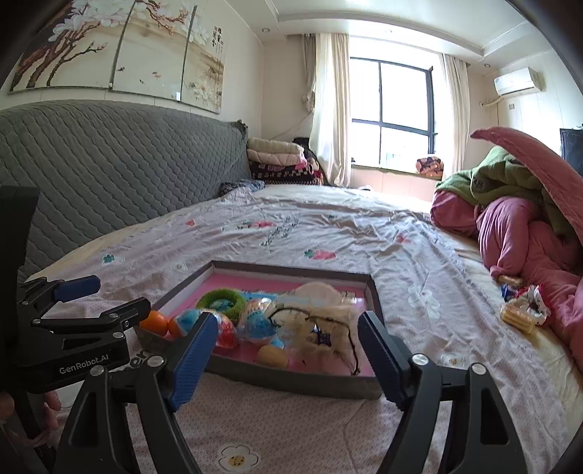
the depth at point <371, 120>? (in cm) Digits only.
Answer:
291
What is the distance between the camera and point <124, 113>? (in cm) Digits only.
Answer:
61
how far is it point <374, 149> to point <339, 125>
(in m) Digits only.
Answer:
1.04
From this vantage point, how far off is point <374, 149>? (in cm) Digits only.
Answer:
308
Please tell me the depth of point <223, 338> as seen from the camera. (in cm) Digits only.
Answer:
22
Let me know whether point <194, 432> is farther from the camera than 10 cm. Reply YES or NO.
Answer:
YES.
